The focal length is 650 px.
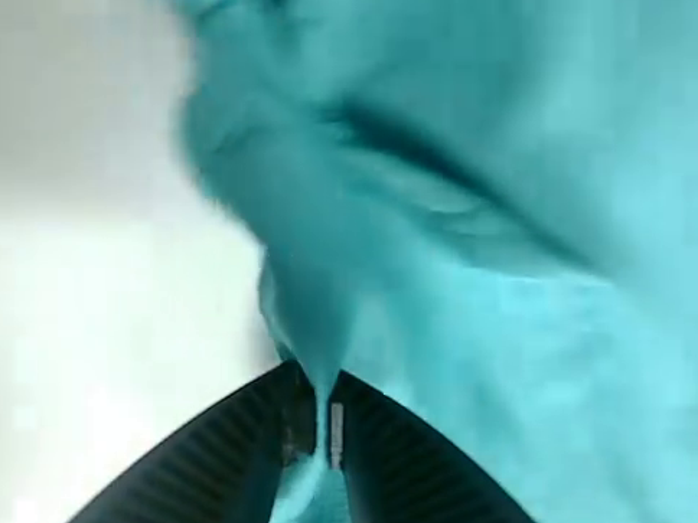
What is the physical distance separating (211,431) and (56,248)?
0.218 feet

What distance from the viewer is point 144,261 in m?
0.152

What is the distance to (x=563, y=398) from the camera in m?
0.170

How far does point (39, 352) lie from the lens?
0.518 ft

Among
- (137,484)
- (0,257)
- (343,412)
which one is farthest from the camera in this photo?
(0,257)

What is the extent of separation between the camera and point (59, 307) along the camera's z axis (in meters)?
0.154

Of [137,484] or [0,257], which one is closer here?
[137,484]

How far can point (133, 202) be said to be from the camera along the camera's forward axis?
0.147m

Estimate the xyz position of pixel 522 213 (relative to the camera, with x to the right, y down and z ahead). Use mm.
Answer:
(39, -11, 149)

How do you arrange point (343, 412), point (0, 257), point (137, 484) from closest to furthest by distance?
point (137, 484) → point (343, 412) → point (0, 257)

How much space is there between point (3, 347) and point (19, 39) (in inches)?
2.85

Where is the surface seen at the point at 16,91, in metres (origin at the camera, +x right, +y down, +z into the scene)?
(-0.069, -0.035, 0.136)

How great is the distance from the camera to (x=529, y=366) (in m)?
0.165

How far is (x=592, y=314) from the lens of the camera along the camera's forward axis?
16.0cm

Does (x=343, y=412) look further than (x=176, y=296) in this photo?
No

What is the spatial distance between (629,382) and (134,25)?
0.471 ft

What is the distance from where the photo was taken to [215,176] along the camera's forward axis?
0.463 feet

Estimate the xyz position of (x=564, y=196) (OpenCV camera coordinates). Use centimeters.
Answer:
(4.8, -1.4, 14.7)

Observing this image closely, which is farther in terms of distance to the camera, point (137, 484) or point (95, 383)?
point (95, 383)

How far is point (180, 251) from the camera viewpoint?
0.152m

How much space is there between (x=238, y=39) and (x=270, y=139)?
0.065 ft
